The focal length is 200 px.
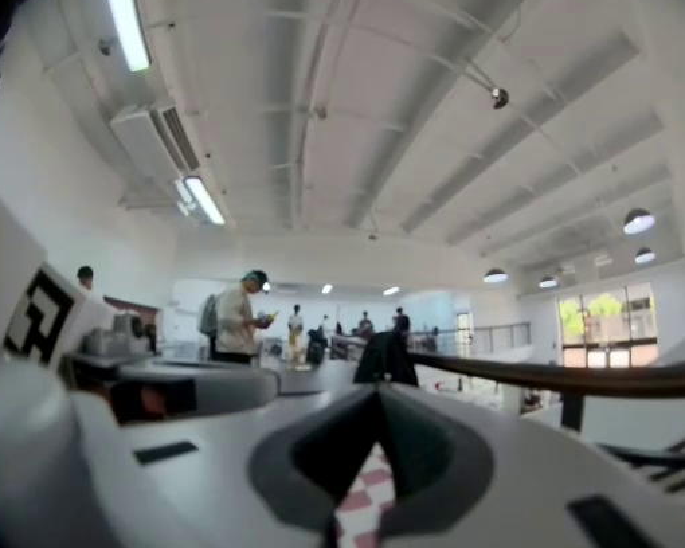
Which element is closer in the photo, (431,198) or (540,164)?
(540,164)

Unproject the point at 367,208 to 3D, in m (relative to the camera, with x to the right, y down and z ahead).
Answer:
(0.460, -1.268, 3.805)

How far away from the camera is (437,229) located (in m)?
4.34

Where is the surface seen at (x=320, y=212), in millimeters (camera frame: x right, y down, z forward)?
(-478, -1279, 4191)

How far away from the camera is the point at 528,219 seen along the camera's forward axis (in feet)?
10.25

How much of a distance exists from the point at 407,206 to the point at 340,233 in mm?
1594

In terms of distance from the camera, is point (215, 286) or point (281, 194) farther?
point (215, 286)

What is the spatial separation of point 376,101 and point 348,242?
291.9 cm

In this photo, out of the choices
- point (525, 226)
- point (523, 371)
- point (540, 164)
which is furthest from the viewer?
point (525, 226)

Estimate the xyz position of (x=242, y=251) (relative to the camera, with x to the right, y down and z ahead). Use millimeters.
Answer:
(-2204, -497, 4317)

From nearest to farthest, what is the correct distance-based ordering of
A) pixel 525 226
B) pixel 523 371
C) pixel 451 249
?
pixel 523 371
pixel 525 226
pixel 451 249

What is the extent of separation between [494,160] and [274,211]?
4019mm

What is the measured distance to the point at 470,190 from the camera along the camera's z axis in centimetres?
300.5

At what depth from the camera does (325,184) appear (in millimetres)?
3372

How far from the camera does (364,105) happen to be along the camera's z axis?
198.3 centimetres

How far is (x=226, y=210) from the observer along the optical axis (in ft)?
12.16

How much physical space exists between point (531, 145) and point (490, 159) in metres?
0.64

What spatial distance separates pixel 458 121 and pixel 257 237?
4272 millimetres

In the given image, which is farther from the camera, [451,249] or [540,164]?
[451,249]

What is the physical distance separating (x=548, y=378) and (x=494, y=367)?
0.649 feet

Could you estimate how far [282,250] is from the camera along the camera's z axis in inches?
173.14

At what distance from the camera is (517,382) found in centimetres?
41.6

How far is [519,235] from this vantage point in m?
3.60
